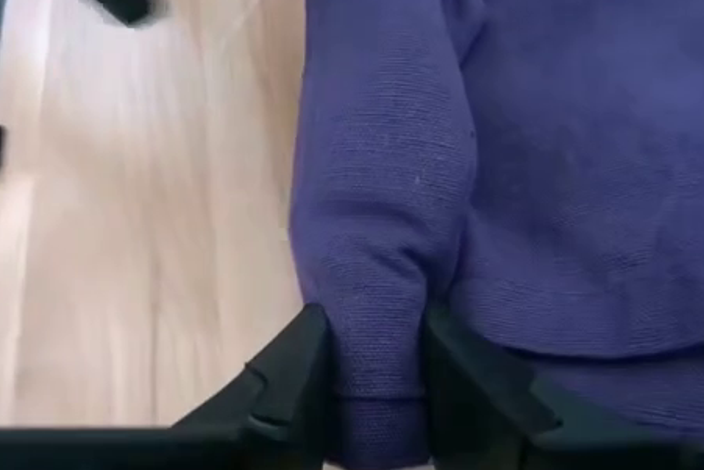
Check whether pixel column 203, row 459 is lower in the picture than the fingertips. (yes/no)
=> yes
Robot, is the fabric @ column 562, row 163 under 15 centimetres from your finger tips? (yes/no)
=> yes
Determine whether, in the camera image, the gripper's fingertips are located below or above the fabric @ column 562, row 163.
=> below
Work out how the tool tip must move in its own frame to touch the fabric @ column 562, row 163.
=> right: 4.6 centimetres, then up: 2.9 centimetres, then forward: 2.4 centimetres
